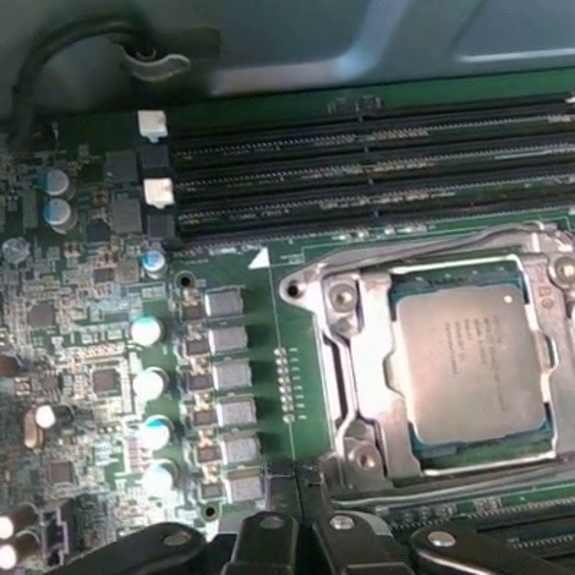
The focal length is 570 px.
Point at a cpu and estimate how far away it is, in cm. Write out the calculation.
Pixel: (471, 364)
Edges: (448, 288), (475, 442)
Size in the image = √((475 − 448)² + (442 − 288)²) = 156 px
Actual size ≈ 4.4 cm
Depth = focal length × actual size / size in the image = 570 × 4.4 / 156 = 16.1 cm
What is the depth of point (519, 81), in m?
0.188
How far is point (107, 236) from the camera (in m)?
0.173
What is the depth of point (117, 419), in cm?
16.4
